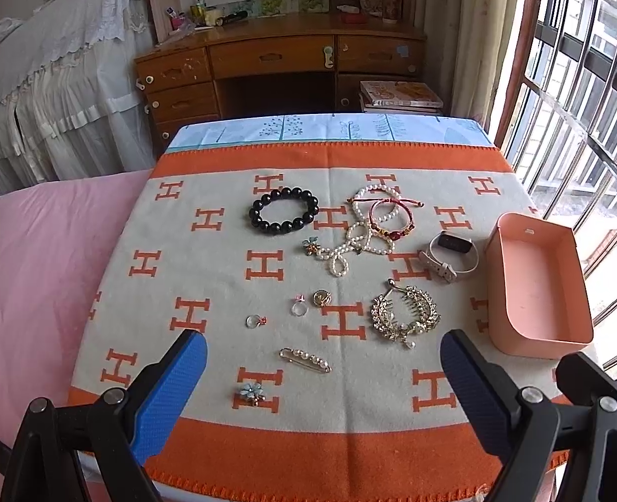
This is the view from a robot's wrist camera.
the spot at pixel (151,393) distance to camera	0.076 metres
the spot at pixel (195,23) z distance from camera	1.162 metres
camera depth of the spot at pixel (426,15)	0.880 metres
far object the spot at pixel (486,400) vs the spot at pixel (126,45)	The spot at pixel (126,45)
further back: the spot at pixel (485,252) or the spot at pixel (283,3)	The spot at pixel (283,3)
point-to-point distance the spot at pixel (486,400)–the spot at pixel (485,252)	0.335 metres
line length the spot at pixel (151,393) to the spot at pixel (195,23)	1.700 metres
